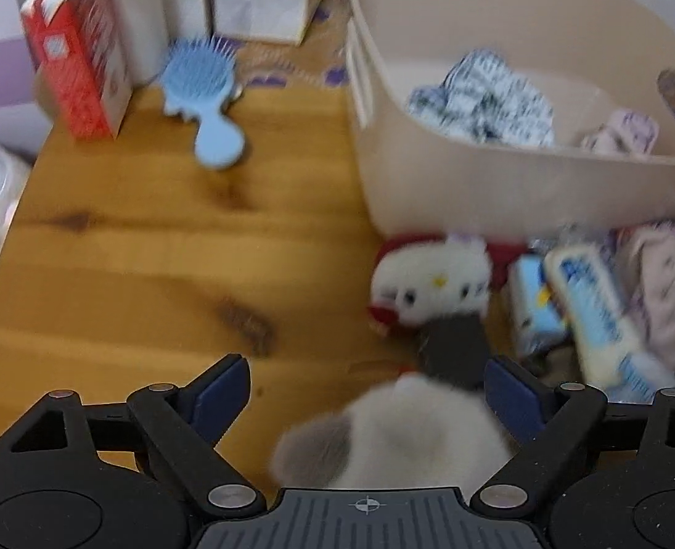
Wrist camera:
Less than 10cm between the lens and the beige basket at column 555, row 200?
Answer: No
Next, the distance between the beige basket at column 555, row 200 and the surface at column 192, row 4.
Answer: 31.1cm
How far away does the blue checked cloth at column 481, row 102 sit from the point where this was shot?
Answer: 31.1cm
If I'm looking through this camera, how far away is the blue hairbrush at column 204, row 95?
Answer: 30.5cm
How far is the red carton at column 77, row 52 from where the picture was taken?
Answer: 22.4cm
Along the viewing direction, how far away is the surface at column 192, row 165?
Answer: 30.3cm
Estimate the distance between the camera and the white cat plush at column 432, row 280.
Answer: 23.4cm
What is the distance between the white cat plush at column 432, row 280 and the blue checked cloth at column 481, row 102, measured point to point?
Answer: 16.0cm
